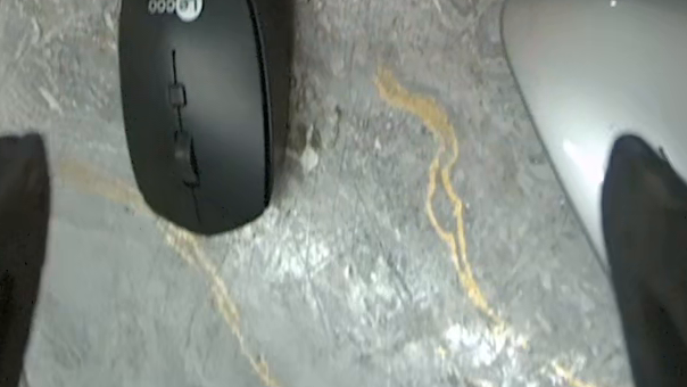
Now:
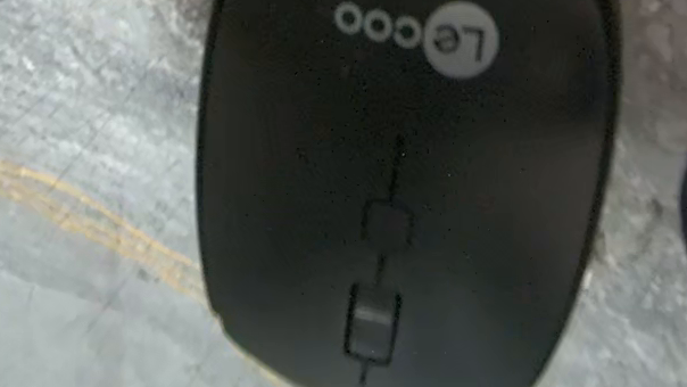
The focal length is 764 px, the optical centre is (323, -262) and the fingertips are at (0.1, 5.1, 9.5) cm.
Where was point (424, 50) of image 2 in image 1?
[176, 11]
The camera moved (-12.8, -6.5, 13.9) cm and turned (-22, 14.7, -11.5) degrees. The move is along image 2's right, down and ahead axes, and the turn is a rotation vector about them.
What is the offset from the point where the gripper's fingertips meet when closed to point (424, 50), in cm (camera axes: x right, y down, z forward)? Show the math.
Same point in image 1: (176, 11)
Lens distortion: small
With the camera's turn undone = (176, 11) rotated by (22, -14.7, 11.5) degrees = (-55, -338)
Parallax in x = -55 − 424 = -479 px
Pixels from centre = -55 − 323 = -378 px
Depth = (focal length × move right − pixels from centre × move ahead) ÷ parallax = (764 × (-12.8) − (-378) × 13.9) ÷ (-479) = (-9779.2 − (-5254.2)) ÷ (-479) = -4525 ÷ (-479) = 9.4 cm
Right of the camera ≈ 1.3 cm
Down from the camera ≈ 3.6 cm
From the fingertips = (right, down, depth) − fingertips = (1.3, 3.6, 9.4) − (0.1, 5.1, 9.5) = (1.2, -1.5, -0.1) cm
Is that point where the fingertips would close? maybe
